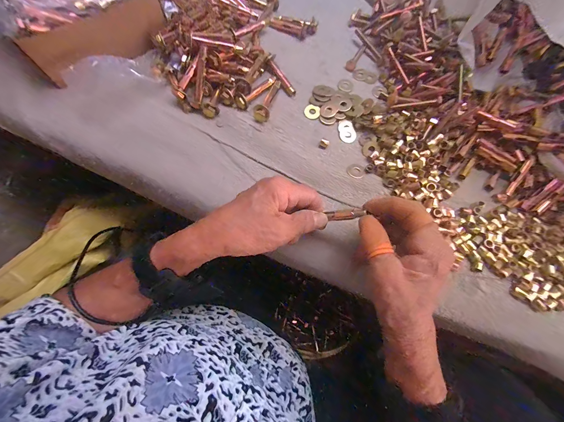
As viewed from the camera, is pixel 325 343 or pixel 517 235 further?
pixel 325 343

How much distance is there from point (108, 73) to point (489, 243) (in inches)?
18.02

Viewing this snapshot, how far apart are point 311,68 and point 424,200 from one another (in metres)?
0.230

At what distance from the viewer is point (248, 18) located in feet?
1.150

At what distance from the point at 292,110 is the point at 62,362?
0.323 meters

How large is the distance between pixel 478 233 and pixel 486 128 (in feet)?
0.433

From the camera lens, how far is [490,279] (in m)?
0.260

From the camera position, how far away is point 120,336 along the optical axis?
230 mm

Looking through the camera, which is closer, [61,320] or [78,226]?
[61,320]

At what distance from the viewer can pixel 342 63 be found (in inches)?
13.79

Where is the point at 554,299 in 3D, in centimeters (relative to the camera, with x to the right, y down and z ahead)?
(27.5, 8.9, 25.0)

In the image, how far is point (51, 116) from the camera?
0.926 feet

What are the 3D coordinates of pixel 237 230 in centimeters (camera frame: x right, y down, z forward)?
(-3.6, 1.6, 19.6)

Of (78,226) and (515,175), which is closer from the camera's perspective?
(515,175)

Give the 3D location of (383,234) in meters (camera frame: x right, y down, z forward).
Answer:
(0.085, 0.020, 0.208)

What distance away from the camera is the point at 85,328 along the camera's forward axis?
219 millimetres

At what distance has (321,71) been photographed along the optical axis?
344 mm

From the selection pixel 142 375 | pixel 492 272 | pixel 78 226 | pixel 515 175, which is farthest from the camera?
pixel 78 226

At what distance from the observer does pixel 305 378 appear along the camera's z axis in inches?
11.21

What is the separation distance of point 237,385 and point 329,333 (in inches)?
11.07

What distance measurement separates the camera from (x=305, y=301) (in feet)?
1.538

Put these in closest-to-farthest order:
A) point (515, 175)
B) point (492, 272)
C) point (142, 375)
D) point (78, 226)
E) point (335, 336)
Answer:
point (142, 375)
point (492, 272)
point (515, 175)
point (78, 226)
point (335, 336)

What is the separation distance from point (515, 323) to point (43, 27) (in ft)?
1.822
